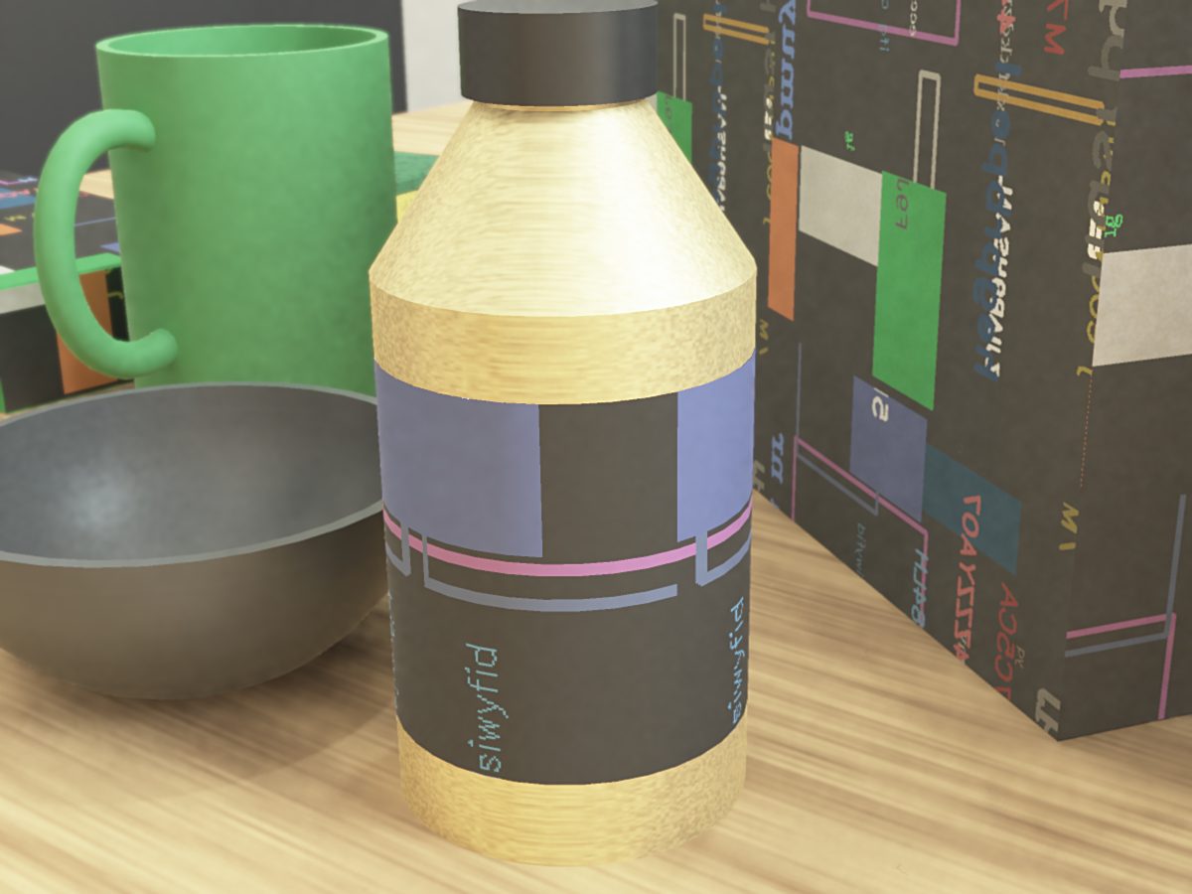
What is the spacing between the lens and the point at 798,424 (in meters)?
0.381

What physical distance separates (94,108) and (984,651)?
0.856 metres

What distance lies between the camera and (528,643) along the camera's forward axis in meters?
0.248

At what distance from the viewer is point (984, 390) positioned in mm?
302

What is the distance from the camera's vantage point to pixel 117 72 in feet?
1.406

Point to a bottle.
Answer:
(566, 455)

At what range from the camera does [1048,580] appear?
11.42 inches

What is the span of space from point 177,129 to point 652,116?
0.215 meters

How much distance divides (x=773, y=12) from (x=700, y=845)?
192 mm

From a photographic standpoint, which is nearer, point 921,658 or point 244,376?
point 921,658

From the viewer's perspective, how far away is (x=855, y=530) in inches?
14.17

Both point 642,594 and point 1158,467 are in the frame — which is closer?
point 642,594

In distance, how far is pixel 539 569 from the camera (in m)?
0.243

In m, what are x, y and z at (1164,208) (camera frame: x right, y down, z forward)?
(0.092, -0.039, 0.264)

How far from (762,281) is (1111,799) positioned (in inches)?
6.21

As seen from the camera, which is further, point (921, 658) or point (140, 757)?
point (921, 658)

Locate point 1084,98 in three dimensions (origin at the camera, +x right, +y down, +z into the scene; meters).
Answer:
(0.078, -0.056, 0.263)

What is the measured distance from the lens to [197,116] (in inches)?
16.60
